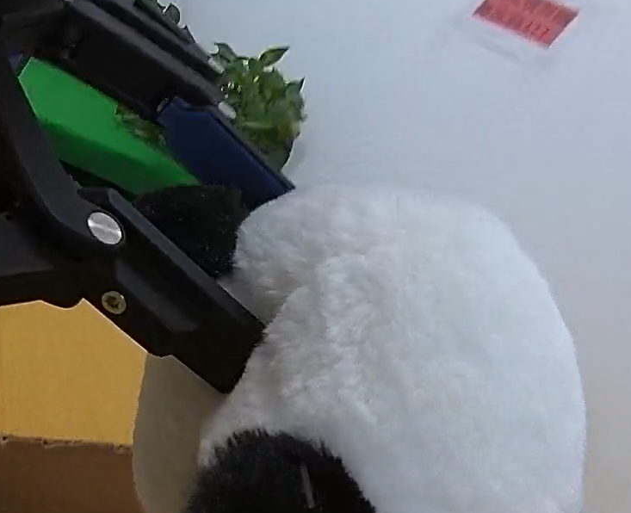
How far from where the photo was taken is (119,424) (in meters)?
0.402

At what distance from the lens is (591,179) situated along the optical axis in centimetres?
77.6

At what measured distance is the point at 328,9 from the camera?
1.345 metres

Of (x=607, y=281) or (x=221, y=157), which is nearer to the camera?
(x=221, y=157)

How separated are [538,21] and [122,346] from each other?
3.127 feet

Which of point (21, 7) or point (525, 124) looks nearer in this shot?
point (21, 7)

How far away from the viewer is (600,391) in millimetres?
672

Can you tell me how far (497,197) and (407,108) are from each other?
0.308 meters

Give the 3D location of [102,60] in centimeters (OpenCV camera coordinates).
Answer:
(-5.3, -4.9, 11.6)

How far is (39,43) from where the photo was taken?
0.107 m

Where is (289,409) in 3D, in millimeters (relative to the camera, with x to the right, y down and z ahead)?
(-5, 25, 85)

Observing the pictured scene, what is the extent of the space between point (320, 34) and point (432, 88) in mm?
438

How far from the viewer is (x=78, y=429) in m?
0.364

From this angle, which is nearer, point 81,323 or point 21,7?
point 21,7

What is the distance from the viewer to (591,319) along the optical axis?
71.3 centimetres

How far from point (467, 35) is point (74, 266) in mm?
1128

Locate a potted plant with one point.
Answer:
[255,93]

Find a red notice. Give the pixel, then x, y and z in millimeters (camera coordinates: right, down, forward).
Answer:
[523, 13], at (410, -524, 956)

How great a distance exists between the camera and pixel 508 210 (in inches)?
33.66
